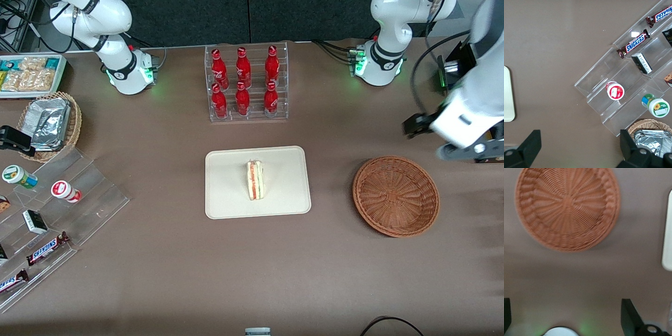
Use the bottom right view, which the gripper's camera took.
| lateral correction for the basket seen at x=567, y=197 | left |
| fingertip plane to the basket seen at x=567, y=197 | 41.6 centimeters |
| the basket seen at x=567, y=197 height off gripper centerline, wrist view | 11.3 centimeters up |
